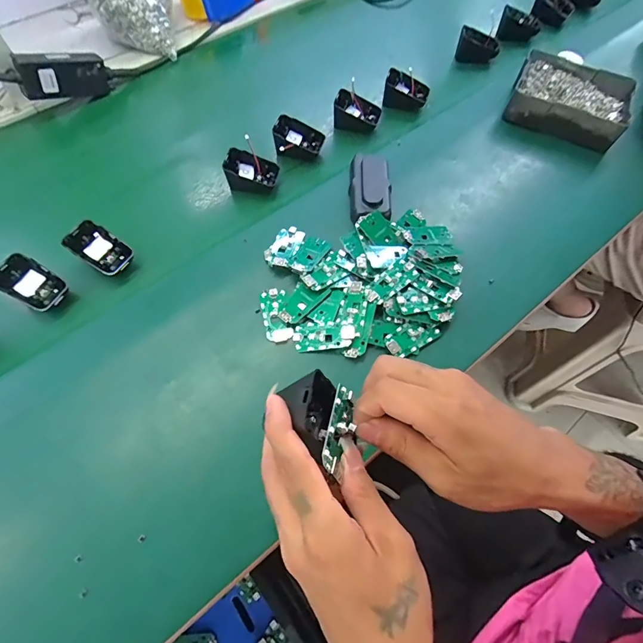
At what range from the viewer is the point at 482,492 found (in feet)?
0.728

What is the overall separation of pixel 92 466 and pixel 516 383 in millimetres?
1092

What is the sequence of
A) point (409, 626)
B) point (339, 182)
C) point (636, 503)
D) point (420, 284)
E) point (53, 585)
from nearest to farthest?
point (409, 626) → point (636, 503) → point (53, 585) → point (420, 284) → point (339, 182)

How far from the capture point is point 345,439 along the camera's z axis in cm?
24.7

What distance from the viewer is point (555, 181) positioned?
542 mm

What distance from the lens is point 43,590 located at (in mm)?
315

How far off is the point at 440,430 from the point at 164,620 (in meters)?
0.277

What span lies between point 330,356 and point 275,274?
0.121m

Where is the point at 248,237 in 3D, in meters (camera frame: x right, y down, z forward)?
(-0.091, -0.105, 0.482)

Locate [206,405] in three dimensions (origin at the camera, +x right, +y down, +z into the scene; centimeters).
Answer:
(-11.7, 8.5, 39.2)

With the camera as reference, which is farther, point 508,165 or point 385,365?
point 508,165

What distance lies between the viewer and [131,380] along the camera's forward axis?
41.5 centimetres

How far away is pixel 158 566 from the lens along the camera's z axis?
0.330 metres

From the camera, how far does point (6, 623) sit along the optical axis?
304 mm

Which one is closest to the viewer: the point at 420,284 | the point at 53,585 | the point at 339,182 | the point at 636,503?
the point at 636,503

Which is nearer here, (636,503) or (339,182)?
(636,503)

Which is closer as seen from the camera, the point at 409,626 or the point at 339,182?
the point at 409,626

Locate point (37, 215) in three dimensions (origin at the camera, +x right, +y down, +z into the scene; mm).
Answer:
(-442, -165, 605)

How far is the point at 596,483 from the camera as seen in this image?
238 mm

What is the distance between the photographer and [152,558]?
0.333 meters

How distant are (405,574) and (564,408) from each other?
1.095 meters

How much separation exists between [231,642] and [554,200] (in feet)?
2.314

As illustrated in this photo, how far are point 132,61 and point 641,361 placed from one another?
4.768ft
